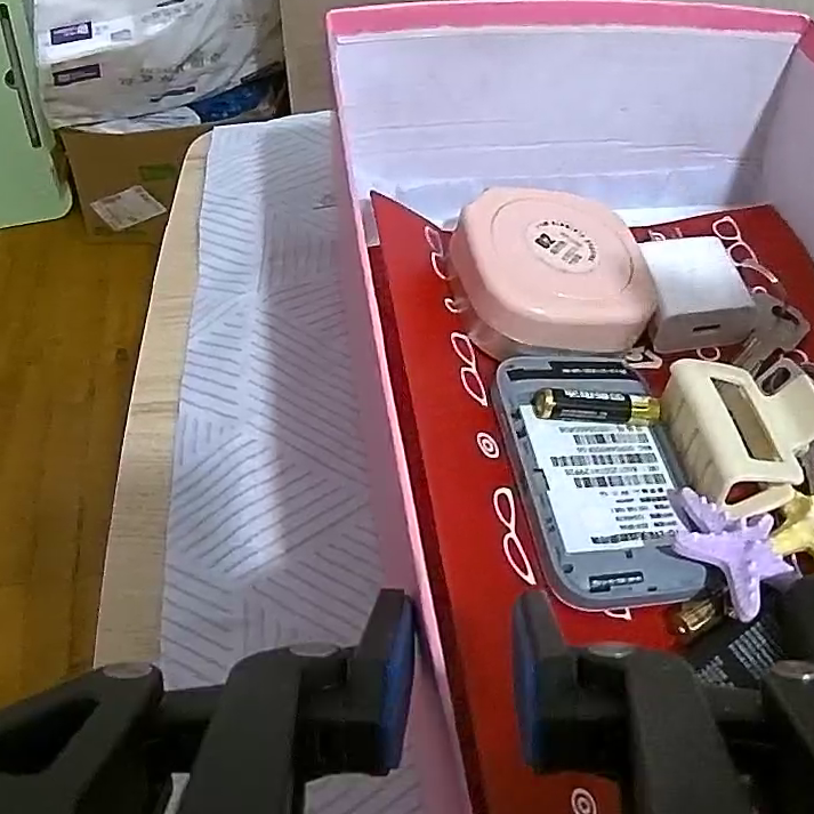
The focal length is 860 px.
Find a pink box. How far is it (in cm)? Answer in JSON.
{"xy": [555, 16], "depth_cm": 31.0}
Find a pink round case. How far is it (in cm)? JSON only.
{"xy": [548, 270], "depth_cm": 31.5}
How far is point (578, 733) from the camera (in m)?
0.10
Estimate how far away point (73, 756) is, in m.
0.07
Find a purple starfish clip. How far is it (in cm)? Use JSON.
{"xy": [731, 548], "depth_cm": 25.3}
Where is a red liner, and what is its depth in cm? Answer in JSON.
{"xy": [441, 418], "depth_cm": 29.0}
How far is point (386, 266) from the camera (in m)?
0.33
